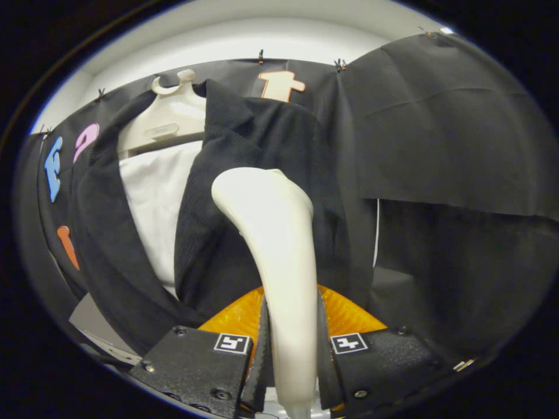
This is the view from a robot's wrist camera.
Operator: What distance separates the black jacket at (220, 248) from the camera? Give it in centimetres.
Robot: Estimated at 17.5 cm.
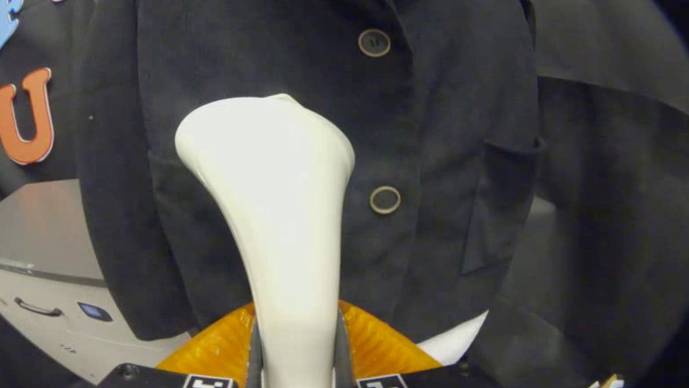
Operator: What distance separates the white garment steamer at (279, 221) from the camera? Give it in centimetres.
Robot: Estimated at 11.6 cm.
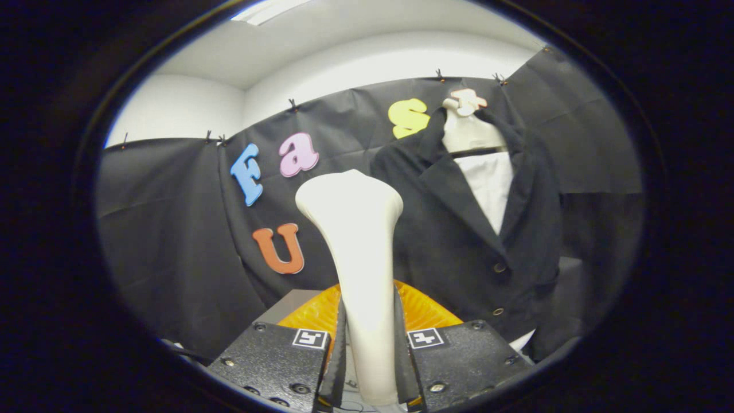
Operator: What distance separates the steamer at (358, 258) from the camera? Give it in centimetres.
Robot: Estimated at 11.4 cm.
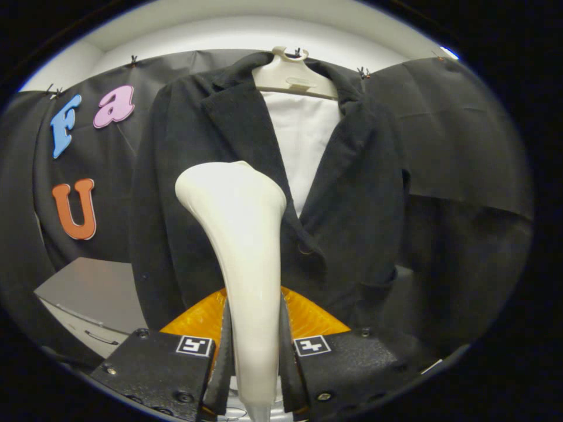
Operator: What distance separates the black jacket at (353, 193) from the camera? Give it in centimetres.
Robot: Estimated at 22.3 cm.
